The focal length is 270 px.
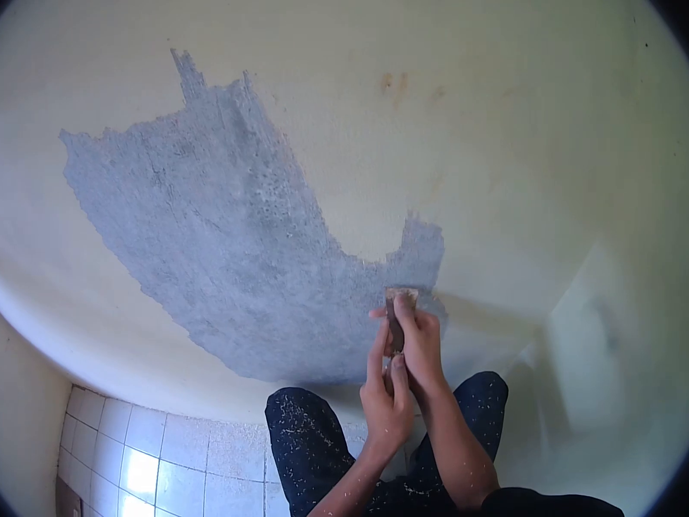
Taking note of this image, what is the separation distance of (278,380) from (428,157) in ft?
2.076

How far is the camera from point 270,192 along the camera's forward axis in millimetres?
269

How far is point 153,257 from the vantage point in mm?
315

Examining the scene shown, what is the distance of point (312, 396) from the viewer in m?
0.580

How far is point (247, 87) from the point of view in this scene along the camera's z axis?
0.190 meters

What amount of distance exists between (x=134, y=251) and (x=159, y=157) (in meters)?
0.172

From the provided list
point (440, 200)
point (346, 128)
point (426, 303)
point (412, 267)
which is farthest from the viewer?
point (426, 303)

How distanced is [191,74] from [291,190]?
163mm

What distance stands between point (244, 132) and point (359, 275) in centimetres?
23.4

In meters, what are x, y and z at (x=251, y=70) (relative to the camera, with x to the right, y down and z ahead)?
(-0.079, -0.164, 0.179)

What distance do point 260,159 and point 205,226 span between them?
11.5 centimetres

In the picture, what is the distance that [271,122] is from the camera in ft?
0.711

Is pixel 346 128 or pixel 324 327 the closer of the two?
pixel 346 128

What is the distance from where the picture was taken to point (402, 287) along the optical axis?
0.379 metres

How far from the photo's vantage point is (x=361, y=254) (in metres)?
0.337

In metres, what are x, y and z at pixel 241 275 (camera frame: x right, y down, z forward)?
(-0.144, 0.023, 0.352)

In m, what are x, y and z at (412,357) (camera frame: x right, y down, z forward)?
(0.090, 0.131, 0.328)

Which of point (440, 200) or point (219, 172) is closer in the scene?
point (219, 172)

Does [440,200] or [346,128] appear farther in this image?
[440,200]

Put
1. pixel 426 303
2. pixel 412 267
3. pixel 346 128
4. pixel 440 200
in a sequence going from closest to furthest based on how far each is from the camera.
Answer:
pixel 346 128 → pixel 440 200 → pixel 412 267 → pixel 426 303

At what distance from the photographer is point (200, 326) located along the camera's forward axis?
44.0 cm

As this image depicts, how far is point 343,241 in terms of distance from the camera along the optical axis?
322mm

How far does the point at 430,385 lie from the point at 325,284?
0.672 feet
